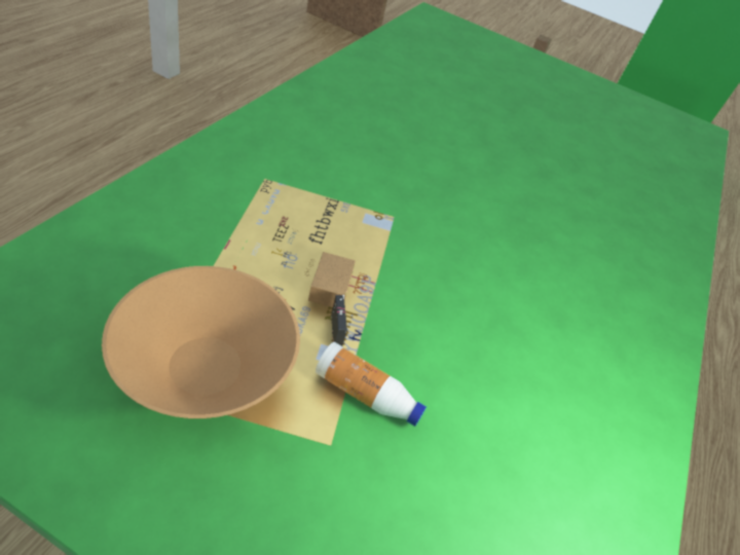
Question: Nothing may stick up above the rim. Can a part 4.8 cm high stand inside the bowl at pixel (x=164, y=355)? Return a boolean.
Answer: True

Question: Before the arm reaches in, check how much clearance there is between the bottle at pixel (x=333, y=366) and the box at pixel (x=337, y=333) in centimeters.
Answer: 1.4 cm.

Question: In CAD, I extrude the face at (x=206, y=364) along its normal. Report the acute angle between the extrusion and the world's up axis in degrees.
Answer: 0°.

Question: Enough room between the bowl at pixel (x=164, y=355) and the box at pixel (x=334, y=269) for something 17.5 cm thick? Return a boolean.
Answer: False

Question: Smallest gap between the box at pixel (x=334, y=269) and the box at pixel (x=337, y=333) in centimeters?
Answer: 1.0 cm.

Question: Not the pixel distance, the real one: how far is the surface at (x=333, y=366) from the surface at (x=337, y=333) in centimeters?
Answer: 6.0 cm.

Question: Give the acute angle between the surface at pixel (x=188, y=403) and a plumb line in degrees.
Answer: 45°.

